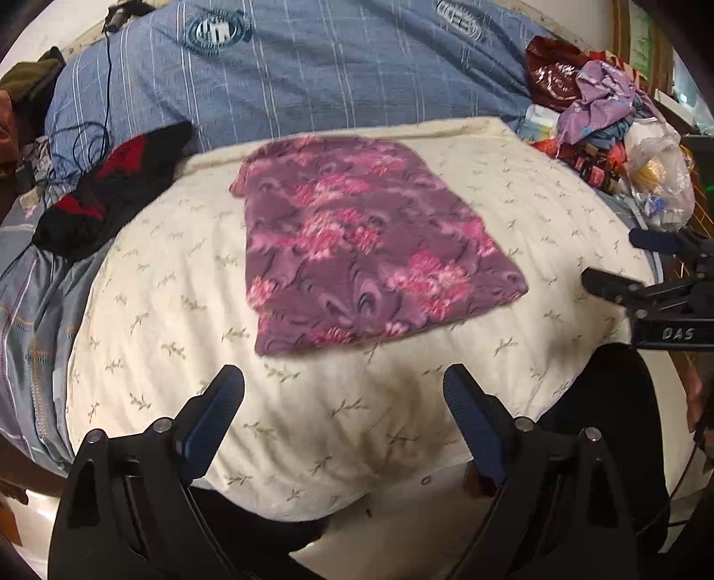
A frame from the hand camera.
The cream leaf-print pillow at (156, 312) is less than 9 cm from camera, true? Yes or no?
No

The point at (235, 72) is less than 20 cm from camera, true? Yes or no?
No

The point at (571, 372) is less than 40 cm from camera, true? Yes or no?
Yes

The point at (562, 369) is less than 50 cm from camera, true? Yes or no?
Yes

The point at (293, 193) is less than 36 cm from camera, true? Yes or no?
Yes

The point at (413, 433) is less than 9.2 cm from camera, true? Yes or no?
No

